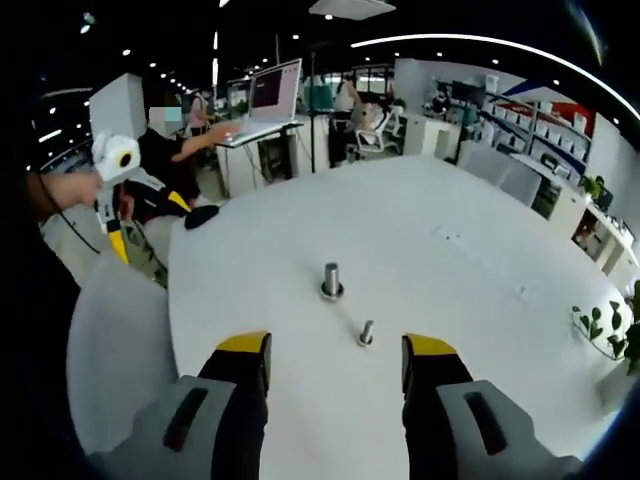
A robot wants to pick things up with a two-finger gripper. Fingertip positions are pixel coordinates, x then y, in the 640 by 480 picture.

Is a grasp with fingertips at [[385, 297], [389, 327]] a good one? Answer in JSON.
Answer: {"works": false, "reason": "misses"}

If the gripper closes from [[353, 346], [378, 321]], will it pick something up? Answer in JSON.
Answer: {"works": true}

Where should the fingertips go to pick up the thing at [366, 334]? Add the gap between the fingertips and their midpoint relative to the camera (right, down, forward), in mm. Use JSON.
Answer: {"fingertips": [[364, 351], [370, 318]], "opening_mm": 48, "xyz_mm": [50, 113, 249]}

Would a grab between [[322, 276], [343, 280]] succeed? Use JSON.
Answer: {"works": true}

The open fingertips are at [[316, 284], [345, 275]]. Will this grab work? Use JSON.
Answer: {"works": true}

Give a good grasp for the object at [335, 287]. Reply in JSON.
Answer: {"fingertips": [[316, 279], [348, 283]]}

